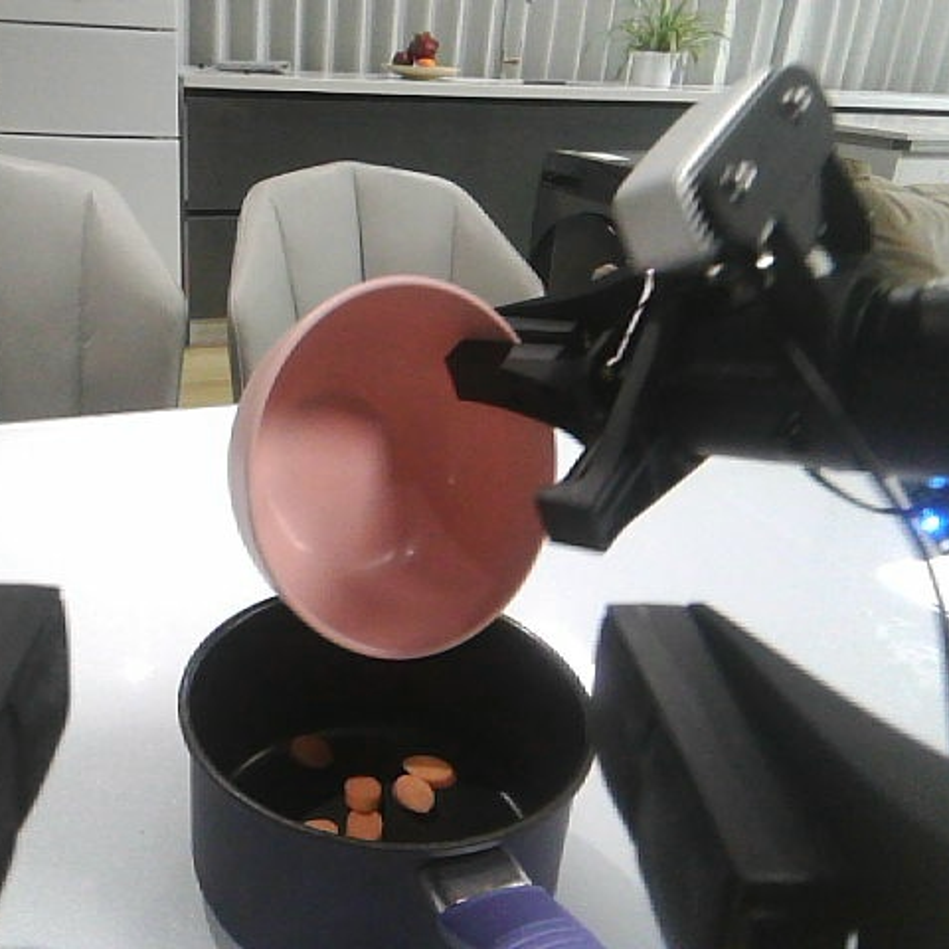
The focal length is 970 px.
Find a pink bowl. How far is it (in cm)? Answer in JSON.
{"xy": [384, 493], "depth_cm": 37.6}
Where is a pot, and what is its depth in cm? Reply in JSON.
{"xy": [499, 706], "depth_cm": 45.1}
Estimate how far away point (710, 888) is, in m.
0.076
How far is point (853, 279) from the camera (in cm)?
27.5
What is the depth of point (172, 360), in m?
1.259
